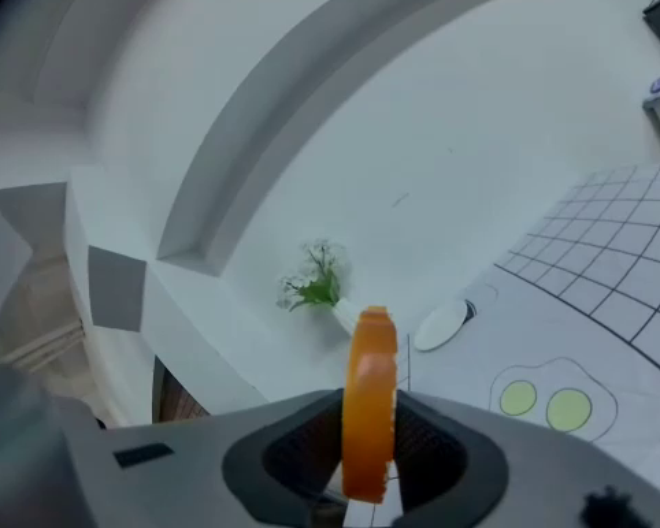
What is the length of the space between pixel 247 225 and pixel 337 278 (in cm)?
31.7

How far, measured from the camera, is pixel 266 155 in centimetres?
55.7

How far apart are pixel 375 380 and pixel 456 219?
48.6 cm

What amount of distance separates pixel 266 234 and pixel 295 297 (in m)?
0.229

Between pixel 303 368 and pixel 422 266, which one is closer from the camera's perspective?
pixel 422 266

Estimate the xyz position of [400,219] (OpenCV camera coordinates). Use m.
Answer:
(0.171, -0.112, 0.485)

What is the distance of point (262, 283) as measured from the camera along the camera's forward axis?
64.8 centimetres

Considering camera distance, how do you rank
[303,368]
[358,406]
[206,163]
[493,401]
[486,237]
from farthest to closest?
1. [303,368]
2. [206,163]
3. [486,237]
4. [493,401]
5. [358,406]

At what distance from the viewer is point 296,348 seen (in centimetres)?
66.3

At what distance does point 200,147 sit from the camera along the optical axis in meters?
0.442

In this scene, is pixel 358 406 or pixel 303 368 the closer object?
pixel 358 406

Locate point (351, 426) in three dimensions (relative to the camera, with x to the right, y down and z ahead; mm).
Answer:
(7, 73, 77)

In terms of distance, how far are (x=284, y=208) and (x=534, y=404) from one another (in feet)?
2.097

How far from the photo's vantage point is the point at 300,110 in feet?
1.647

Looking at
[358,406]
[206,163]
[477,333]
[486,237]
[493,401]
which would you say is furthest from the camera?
[206,163]

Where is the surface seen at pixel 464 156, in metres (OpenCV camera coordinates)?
(0.310, -0.268, 0.403)

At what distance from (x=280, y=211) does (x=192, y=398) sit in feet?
3.921

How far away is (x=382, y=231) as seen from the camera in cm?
50.5

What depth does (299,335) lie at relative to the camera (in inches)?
25.57

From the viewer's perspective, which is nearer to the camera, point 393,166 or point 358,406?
point 358,406

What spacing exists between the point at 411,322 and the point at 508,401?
0.373 metres

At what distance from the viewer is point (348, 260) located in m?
0.549

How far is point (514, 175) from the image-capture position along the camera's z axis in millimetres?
368
